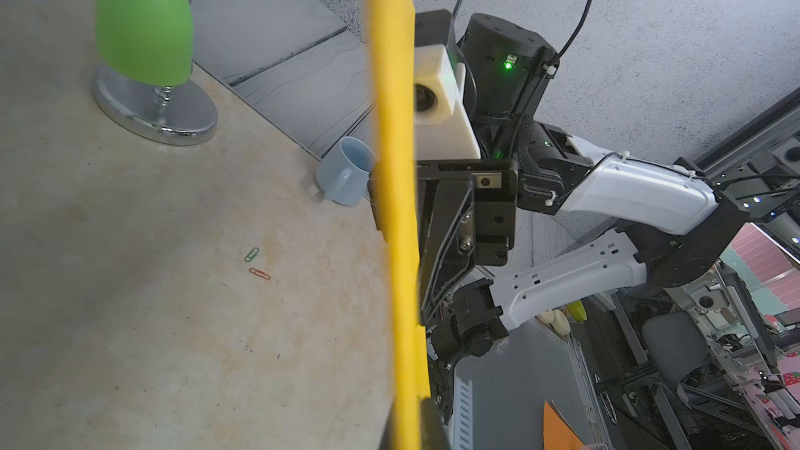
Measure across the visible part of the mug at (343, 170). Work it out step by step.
Physical size ≈ 11.8 cm
Opposite edges: (333, 200), (355, 138)
Size in the image = √((355 − 333)² + (200 − 138)²) = 66 px
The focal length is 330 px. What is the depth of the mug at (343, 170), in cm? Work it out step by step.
Distance = focal length × physical size ÷ size in the image = 330 × 11.8 ÷ 66 = 59.0 cm
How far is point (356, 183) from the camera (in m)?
0.600
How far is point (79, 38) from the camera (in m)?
0.468
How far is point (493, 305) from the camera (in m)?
0.471
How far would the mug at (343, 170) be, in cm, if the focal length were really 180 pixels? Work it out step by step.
Distance = focal length × physical size ÷ size in the image = 180 × 11.8 ÷ 66 = 32.2 cm
